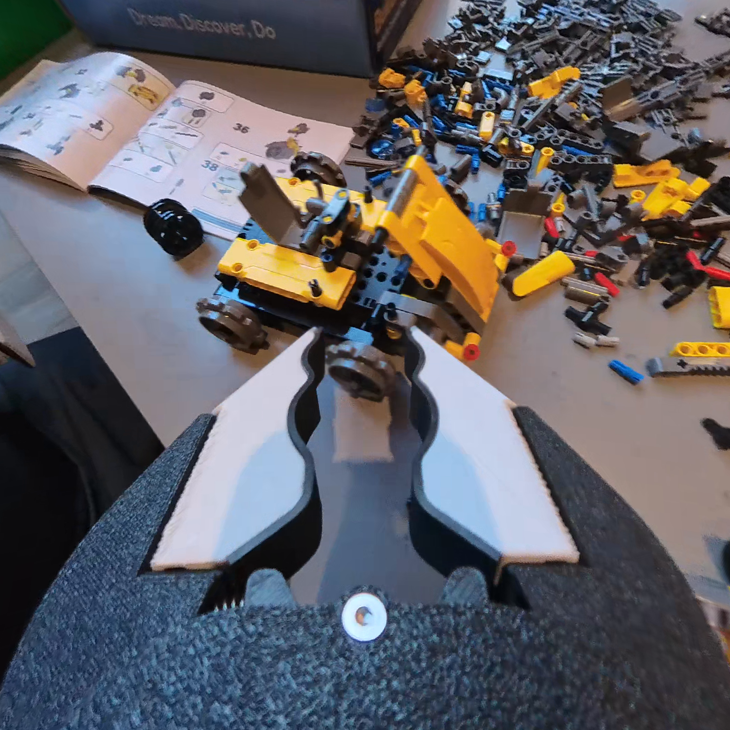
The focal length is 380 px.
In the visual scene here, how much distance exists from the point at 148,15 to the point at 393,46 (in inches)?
8.66

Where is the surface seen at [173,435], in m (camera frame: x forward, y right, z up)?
(0.214, -0.107, -0.040)

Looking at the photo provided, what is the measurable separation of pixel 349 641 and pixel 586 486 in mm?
54

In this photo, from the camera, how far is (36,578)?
0.255 metres

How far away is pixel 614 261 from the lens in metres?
0.210

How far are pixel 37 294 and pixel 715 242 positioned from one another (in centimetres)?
157.3

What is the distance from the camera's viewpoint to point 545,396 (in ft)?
0.640

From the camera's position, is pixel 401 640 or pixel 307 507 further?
pixel 307 507

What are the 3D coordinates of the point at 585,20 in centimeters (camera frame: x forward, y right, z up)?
(29.1, 16.4, 25.7)

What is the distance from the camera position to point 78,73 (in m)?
0.337

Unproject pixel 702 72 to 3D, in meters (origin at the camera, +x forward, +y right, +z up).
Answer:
(0.260, 0.226, 0.196)

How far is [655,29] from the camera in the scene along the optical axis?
28.7cm

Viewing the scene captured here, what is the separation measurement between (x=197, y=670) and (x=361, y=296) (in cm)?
16.9

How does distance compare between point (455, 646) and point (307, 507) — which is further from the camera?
point (307, 507)

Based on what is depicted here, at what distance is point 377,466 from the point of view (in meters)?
0.192

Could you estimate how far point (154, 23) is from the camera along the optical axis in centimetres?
35.0

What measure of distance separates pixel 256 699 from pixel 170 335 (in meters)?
0.235

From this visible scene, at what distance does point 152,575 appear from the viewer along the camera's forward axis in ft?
0.196

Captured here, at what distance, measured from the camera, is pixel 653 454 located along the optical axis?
0.581 feet

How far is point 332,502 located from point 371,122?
0.890 feet
